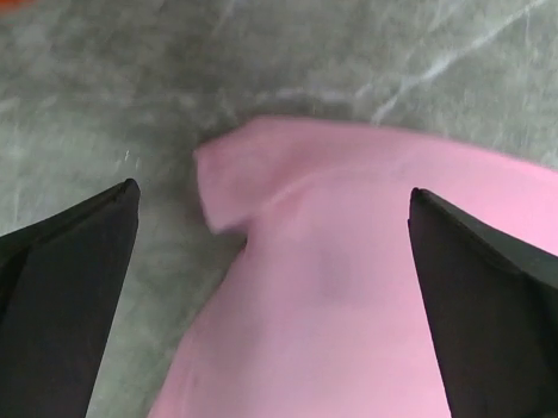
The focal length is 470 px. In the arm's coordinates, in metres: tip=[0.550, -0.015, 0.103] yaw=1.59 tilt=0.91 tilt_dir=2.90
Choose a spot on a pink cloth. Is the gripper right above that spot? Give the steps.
Pink cloth: pixel (310, 335)
Where the gripper would land: (228, 175)
Gap right in the image ≈ 0.044 m
Gap up in the image ≈ -0.086 m
Image right, in the arm's axes = (cos(yaw), sin(yaw)) = (cos(1.59), sin(1.59)) = (-0.019, 1.000)
Image up, in the arm's axes = (-sin(yaw), cos(yaw)) = (-1.000, -0.019)
Move = gap right · image right + gap up · image up = 0.044 · (-0.019, 1.000) + (-0.086) · (-1.000, -0.019) = (0.085, 0.046) m
Target = tip + move = (0.550, -0.015) + (0.085, 0.046) = (0.635, 0.031) m
Distance to move = √(0.085² + 0.046²) = 0.097 m
Lined up (within 0.02 m)? 0.097 ≥ 0.02, so no
